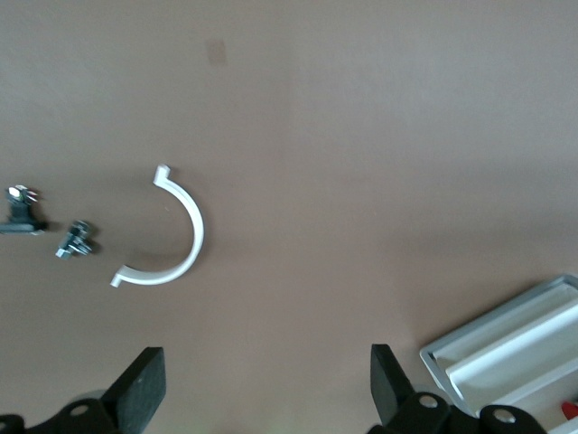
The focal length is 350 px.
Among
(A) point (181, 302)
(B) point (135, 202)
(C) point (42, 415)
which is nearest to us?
(B) point (135, 202)

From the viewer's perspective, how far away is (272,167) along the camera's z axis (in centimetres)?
49.9

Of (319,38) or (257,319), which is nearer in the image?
(319,38)

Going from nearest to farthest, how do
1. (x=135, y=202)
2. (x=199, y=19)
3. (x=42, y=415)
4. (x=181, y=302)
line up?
(x=199, y=19) < (x=135, y=202) < (x=181, y=302) < (x=42, y=415)

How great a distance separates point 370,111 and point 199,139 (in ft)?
0.790

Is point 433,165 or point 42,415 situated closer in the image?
point 433,165

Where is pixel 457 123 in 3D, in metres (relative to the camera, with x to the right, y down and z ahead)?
(0.237, -0.140, 0.499)

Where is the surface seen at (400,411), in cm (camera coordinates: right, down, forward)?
(3.1, 5.5, 10.1)

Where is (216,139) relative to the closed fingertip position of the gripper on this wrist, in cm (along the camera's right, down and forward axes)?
(-9.4, -17.4, 31.9)

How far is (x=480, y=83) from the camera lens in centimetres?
48.5

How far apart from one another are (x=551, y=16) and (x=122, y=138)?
23.62 inches

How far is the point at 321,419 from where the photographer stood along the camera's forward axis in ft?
2.078

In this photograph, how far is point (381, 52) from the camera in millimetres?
466

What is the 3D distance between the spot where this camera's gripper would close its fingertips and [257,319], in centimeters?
41.6

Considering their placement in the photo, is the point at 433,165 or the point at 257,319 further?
the point at 257,319

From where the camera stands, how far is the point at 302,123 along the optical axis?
1.591 feet

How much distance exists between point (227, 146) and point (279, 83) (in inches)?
4.37

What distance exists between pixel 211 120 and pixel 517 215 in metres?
0.484

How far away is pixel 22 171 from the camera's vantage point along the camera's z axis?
47.7 centimetres

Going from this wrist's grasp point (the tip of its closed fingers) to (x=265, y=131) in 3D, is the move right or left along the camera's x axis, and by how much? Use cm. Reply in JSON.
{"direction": "left", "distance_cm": 2.7}

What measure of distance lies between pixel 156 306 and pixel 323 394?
0.328 m

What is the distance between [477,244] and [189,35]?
519 millimetres

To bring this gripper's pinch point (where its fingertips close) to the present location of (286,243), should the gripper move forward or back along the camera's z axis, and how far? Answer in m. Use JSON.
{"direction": "forward", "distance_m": 0.369}

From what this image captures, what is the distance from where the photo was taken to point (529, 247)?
22.11 inches

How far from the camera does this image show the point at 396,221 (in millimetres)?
535

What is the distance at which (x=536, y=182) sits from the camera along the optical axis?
0.531m

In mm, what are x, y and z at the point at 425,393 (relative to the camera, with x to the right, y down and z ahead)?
(42, 54, 108)
